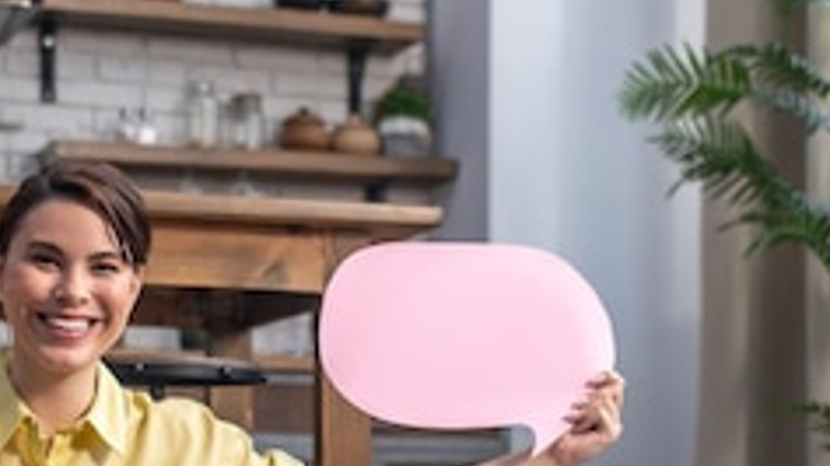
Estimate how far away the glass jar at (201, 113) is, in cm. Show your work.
Endpoints: (201, 79), (199, 146)
Real span ~ 16.9 cm
Span in pixels = sqrt((201 - 199)**2 + (146 - 79)**2) = 67 px
Focal length ~ 2080 px
Depth = focal length * real span / span in pixels = 2080 * 16.9 / 67 = 524.7 cm
